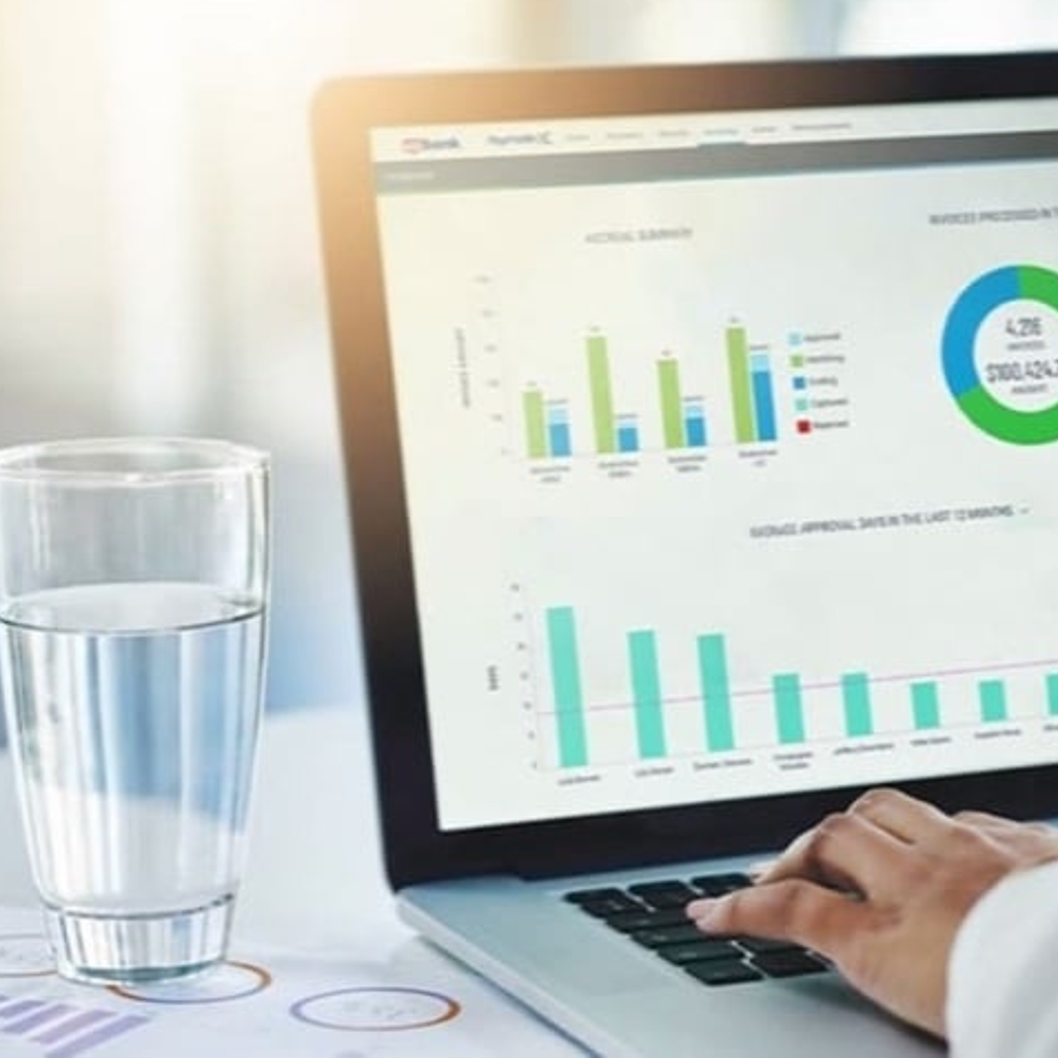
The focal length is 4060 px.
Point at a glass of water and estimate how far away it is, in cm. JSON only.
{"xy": [129, 688], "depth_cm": 110.5}
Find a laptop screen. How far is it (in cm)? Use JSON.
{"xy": [859, 442], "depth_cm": 126.1}
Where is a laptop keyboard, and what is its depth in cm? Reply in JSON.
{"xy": [790, 959], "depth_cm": 110.3}
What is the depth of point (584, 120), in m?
1.242
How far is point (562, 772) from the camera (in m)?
1.215
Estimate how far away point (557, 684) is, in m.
1.218
